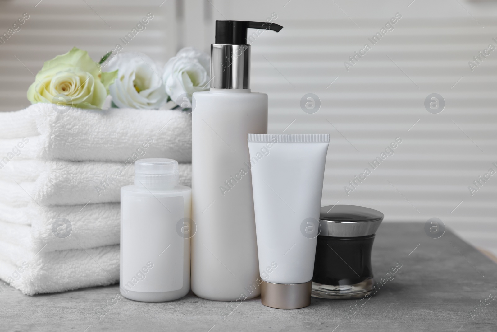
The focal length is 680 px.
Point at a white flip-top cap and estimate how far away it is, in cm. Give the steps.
Position in the image: (156, 173)
Edge pixels: (134, 172), (178, 173)
Span in pixels = sqrt((178 - 134)^2 + (173 - 172)^2) = 44 px
Physical span: about 3.3 cm
Distance from the camera = focal length * physical span / span in pixels = 680 * 3.3 / 44 = 51.0 cm
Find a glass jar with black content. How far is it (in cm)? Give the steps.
Position in the image: (345, 252)
Edge pixels: (337, 297), (353, 205)
Span in pixels = sqrt((353 - 337)^2 + (297 - 205)^2) = 93 px
Physical span: about 7.1 cm
Distance from the camera = focal length * physical span / span in pixels = 680 * 7.1 / 93 = 51.9 cm
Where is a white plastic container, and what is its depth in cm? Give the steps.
Position in the image: (227, 170)
Edge pixels: (221, 299), (233, 22)
Span in pixels = sqrt((233 - 221)^2 + (299 - 22)^2) = 277 px
Physical span: about 20.7 cm
Distance from the camera = focal length * physical span / span in pixels = 680 * 20.7 / 277 = 50.8 cm
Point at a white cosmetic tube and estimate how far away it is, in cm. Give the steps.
Position in the image: (286, 213)
Edge pixels: (286, 307), (288, 135)
Span in pixels = sqrt((288 - 286)^2 + (307 - 135)^2) = 172 px
Physical span: about 12.4 cm
Distance from the camera = focal length * physical span / span in pixels = 680 * 12.4 / 172 = 49.0 cm
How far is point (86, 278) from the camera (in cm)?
53.5
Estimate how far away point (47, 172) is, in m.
0.511
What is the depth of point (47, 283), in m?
0.521
